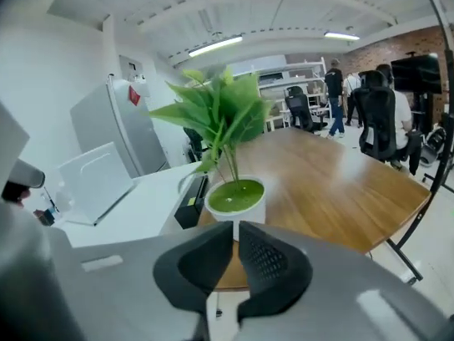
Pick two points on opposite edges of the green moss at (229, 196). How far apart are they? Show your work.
Physical size: about 9.4 cm
Opposite edges: (209, 199), (263, 192)
Apparent size = sqrt((263 - 209)^2 + (199 - 192)^2) = 54 px
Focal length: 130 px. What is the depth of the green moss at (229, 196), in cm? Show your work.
Depth = focal length * physical size / apparent size = 130 * 9.4 / 54 = 22.6 cm
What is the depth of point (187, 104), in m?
0.16
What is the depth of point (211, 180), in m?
0.46
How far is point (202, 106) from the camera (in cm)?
16.2
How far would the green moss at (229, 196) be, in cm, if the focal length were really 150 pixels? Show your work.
Depth = focal length * physical size / apparent size = 150 * 9.4 / 54 = 26.1 cm
